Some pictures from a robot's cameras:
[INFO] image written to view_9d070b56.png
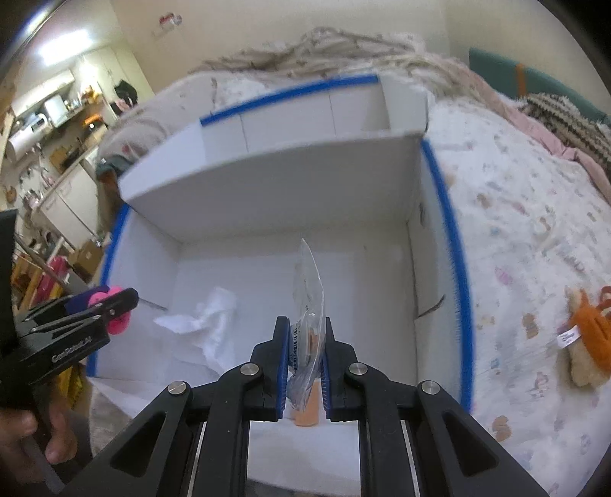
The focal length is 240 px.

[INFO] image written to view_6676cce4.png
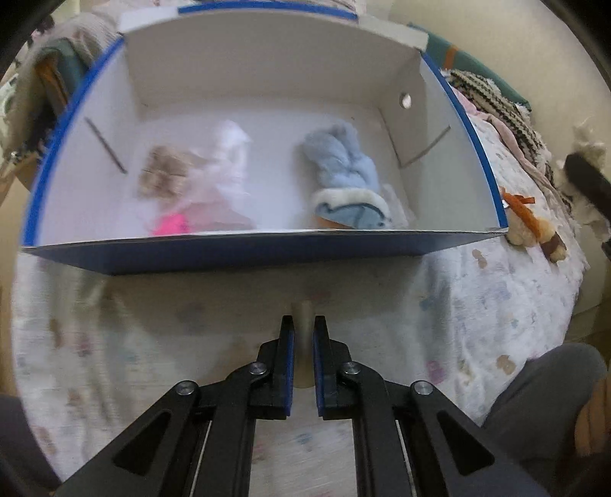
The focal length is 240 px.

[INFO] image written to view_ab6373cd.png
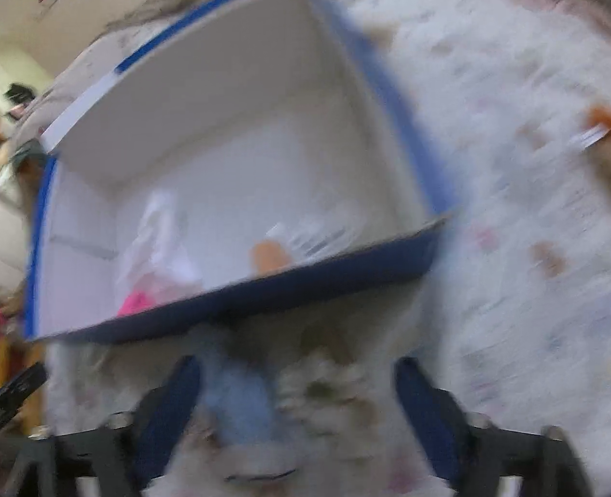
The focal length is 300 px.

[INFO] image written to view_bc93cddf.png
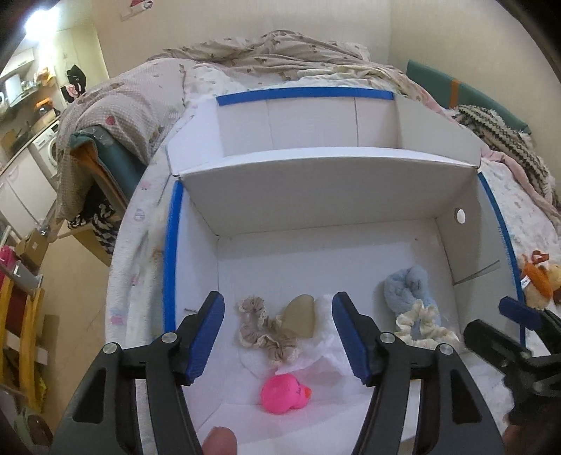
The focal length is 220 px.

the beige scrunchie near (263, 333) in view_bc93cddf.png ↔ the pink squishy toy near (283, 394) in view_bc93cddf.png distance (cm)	7
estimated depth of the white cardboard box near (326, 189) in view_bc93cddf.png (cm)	21
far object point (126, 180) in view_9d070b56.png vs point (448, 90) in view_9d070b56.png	point (448, 90) in view_9d070b56.png
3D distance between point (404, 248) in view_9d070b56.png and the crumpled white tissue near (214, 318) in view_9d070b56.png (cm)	21
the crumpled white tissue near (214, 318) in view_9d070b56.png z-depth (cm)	22
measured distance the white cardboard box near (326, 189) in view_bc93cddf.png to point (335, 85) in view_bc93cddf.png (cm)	78
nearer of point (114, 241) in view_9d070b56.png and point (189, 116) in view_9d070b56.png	point (114, 241) in view_9d070b56.png
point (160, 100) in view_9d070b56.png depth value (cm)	57
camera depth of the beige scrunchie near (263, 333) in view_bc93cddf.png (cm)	21
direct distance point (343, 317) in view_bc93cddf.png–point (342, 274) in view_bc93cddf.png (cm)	17
